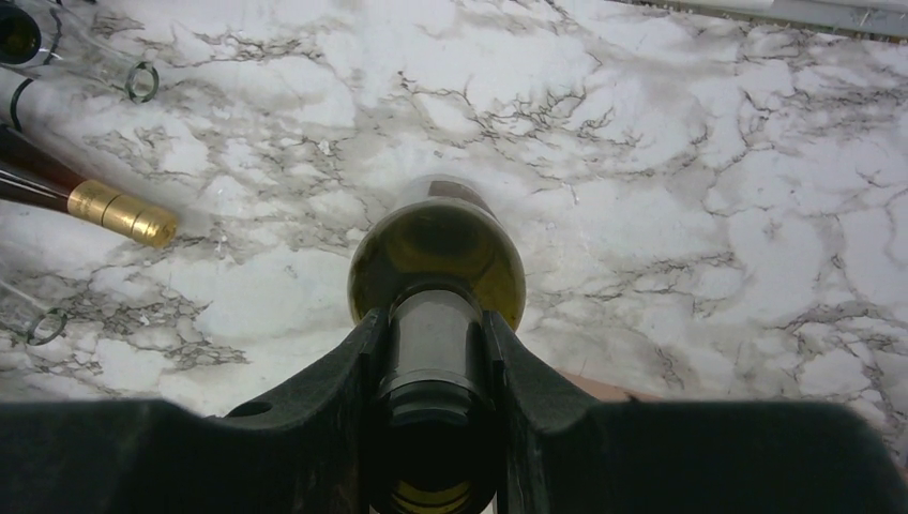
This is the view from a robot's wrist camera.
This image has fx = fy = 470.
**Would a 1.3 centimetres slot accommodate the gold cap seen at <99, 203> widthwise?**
No

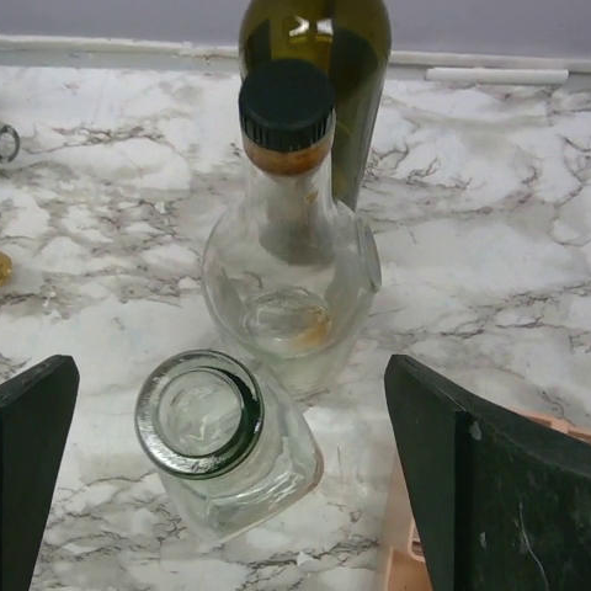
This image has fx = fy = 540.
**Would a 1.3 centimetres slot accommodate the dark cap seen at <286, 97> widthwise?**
No

